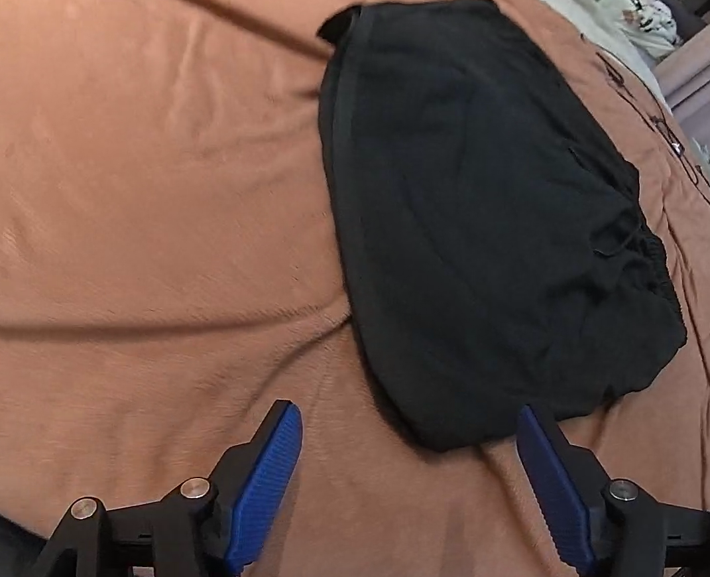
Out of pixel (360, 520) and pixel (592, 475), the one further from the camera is pixel (360, 520).
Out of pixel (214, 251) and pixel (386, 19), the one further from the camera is pixel (386, 19).
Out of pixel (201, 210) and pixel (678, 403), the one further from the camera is pixel (678, 403).
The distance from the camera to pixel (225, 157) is 17 cm.
